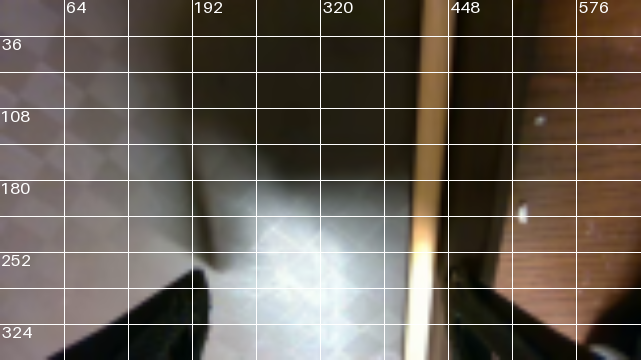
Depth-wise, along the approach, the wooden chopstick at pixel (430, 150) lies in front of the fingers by 0.013 metres.
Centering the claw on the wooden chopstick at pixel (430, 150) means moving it 0.031 metres to the right and 0.041 metres up.
